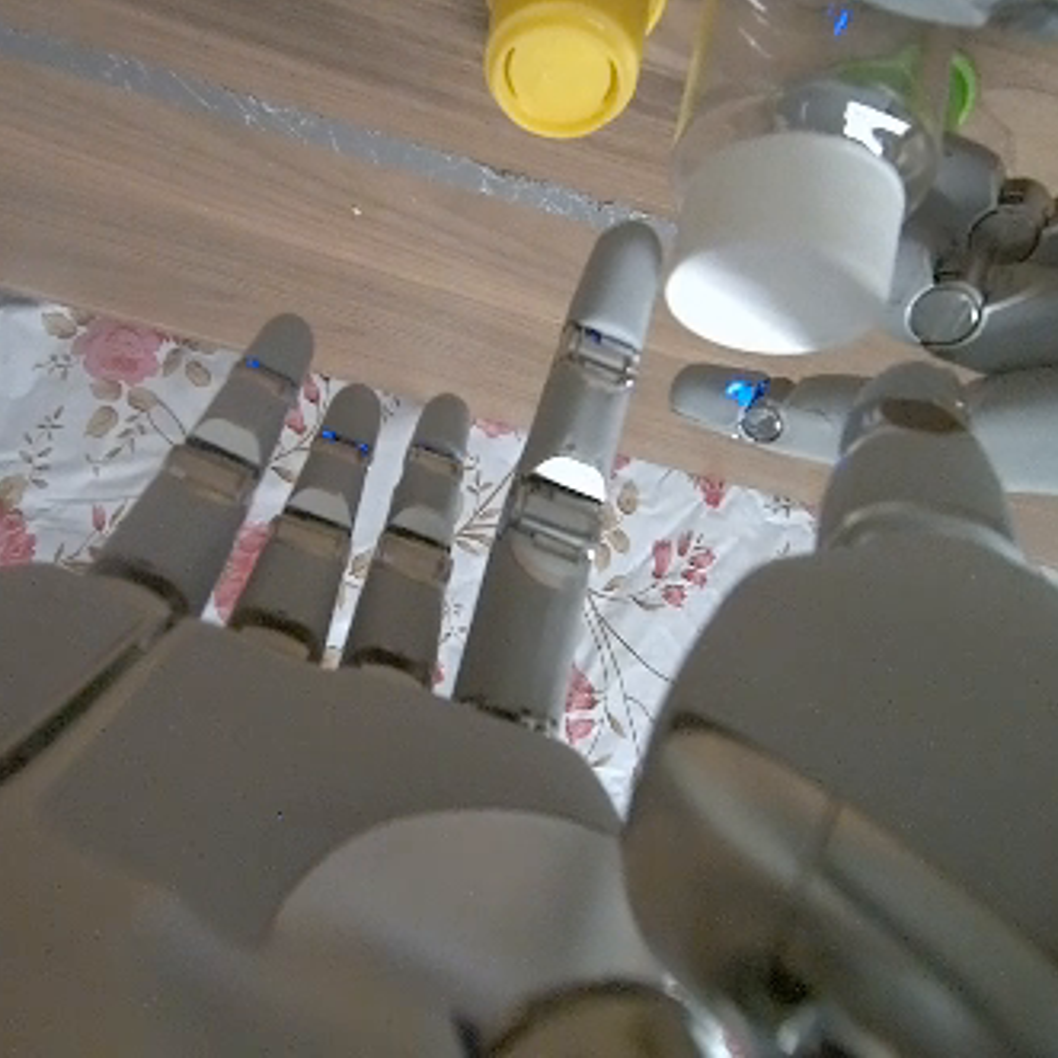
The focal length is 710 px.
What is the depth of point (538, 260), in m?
0.345
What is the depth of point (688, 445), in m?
0.526
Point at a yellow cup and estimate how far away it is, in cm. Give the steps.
Pixel: (580, 11)
Endpoints: (490, 23), (656, 23)
Size in pixels = 656 - 490 = 166 px
True size ≈ 4.6 cm
Distance from the camera = focal length × true size / size in pixels = 710 × 4.6 / 166 = 19.7 cm
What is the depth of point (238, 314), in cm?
46.5
